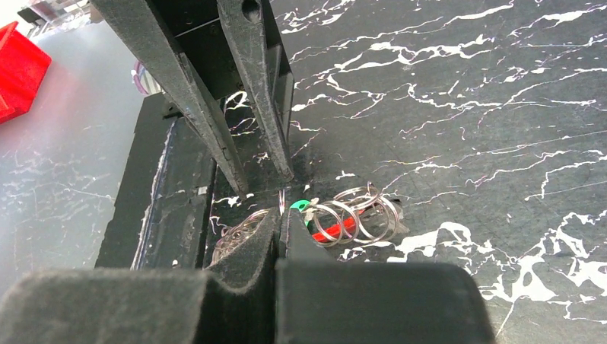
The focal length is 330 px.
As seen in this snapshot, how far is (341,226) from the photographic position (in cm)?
24.9

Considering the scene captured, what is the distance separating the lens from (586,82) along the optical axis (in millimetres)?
258

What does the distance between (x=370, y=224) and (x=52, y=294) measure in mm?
235

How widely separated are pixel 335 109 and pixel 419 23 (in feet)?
0.44

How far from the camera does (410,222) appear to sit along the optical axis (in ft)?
0.81

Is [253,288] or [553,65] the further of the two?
[553,65]

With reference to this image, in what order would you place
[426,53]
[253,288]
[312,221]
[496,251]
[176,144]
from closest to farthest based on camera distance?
[253,288] → [496,251] → [312,221] → [426,53] → [176,144]

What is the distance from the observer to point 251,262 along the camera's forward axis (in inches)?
3.22

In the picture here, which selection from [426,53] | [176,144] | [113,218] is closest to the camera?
[426,53]

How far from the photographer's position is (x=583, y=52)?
27.3 centimetres

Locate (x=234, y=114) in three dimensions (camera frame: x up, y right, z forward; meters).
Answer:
(0.065, -0.078, 0.375)

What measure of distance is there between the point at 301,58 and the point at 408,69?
0.13m

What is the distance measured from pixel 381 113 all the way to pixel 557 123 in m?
0.14

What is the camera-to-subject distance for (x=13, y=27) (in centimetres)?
56.7

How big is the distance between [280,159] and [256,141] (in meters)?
0.19

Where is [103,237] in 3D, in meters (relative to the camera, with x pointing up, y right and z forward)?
(-0.069, -0.210, 0.341)

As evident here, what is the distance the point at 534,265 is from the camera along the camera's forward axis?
0.21 m

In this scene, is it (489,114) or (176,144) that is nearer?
(489,114)

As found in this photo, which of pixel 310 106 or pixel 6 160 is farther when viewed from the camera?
pixel 6 160

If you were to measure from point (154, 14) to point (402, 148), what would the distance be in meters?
0.21

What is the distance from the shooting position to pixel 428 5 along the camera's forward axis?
36.2 cm

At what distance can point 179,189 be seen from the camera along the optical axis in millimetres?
346

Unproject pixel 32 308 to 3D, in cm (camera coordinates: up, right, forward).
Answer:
(-1.3, -2.6, 3.0)
